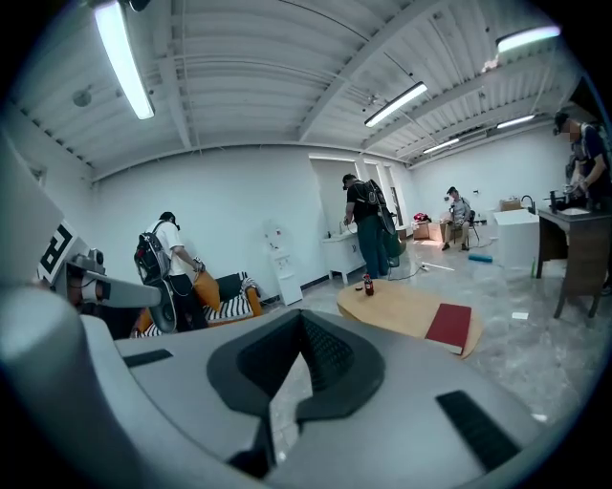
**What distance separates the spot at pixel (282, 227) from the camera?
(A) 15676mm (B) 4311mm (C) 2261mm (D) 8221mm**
(C)

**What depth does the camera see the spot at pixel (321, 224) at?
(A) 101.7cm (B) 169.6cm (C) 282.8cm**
(C)

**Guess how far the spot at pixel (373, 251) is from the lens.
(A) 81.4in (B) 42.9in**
(A)

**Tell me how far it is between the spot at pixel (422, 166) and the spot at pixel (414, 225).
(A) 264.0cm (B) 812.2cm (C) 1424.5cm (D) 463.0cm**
(A)

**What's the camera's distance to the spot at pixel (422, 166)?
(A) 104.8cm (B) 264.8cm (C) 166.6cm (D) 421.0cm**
(D)

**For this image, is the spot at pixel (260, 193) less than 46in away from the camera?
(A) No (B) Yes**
(A)

